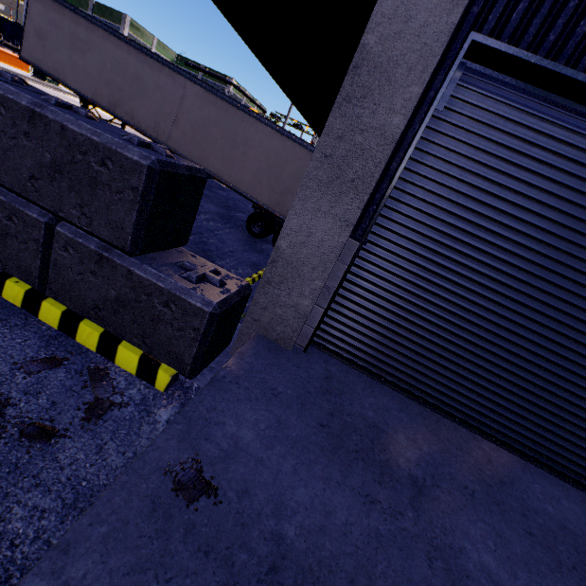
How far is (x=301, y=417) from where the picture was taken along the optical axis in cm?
277

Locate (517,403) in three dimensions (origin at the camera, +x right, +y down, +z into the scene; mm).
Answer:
(2625, 1296, 3579)

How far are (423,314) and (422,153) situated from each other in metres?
1.76

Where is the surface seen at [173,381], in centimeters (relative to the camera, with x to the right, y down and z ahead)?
(-118, 88, 298)

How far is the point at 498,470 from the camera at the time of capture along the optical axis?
333 centimetres

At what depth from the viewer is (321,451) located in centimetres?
252

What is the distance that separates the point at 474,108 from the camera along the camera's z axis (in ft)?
9.64

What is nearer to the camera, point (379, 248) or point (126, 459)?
point (126, 459)

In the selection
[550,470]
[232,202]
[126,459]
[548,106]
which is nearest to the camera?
[126,459]

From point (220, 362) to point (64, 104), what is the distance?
3213 mm

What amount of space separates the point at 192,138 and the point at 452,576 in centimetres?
1350

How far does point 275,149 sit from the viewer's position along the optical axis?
1112 centimetres

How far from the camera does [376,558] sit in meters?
1.94

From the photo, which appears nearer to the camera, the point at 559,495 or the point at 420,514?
the point at 420,514

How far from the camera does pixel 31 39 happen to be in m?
12.3

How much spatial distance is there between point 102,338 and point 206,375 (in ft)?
3.68

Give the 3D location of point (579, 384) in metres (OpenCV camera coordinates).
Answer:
(3.15, 1.01, 3.36)

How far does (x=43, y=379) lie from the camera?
2.47m

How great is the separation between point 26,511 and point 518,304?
4.41 meters

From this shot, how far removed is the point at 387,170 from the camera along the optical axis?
10.2 feet

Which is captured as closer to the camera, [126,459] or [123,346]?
[126,459]

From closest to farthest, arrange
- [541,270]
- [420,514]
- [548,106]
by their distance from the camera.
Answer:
[420,514] < [548,106] < [541,270]

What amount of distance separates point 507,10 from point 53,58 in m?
16.8
